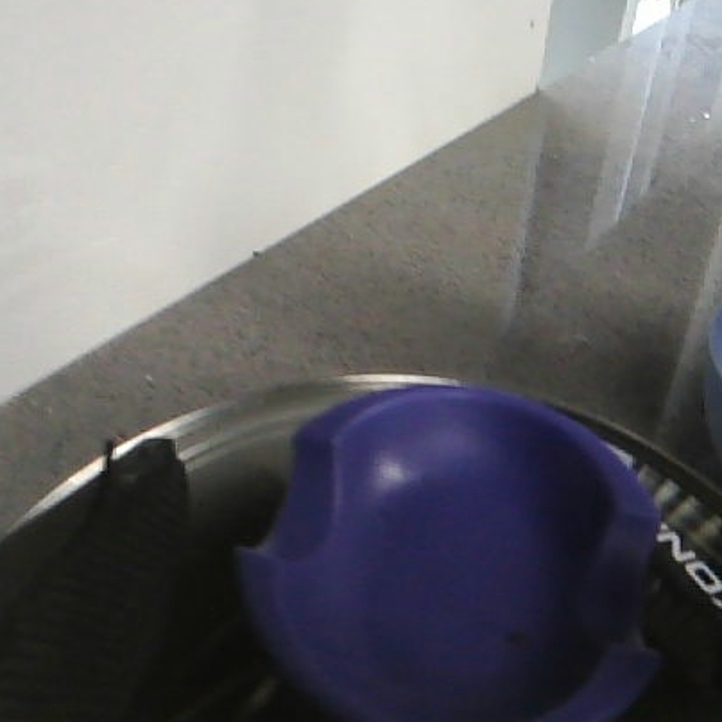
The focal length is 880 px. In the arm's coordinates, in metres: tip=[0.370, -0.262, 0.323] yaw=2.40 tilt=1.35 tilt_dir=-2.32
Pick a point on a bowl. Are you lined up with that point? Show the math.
Bowl: pixel (448, 568)
Spot straight below the gripper: (466, 605)
Error right in the image ≈ -0.003 m
Error up in the image ≈ 0.006 m
Image right, in the arm's axes = (cos(yaw), sin(yaw)) = (cos(2.40), sin(2.40)) = (-0.737, 0.675)
Image up, in the arm's axes = (-sin(yaw), cos(yaw)) = (-0.675, -0.737)
Move = error right * image right + error up * image up = -0.003 * (-0.737, 0.675) + 0.006 * (-0.675, -0.737) = (-0.002, -0.006) m
Target = tip + move = (0.370, -0.262) + (-0.002, -0.006) = (0.368, -0.268) m
Distance to move = sqrt((-0.002)^2 + (-0.006)^2) = 0.006 m
Lined up (within 0.02 m)? 0.006 < 0.02, so yes
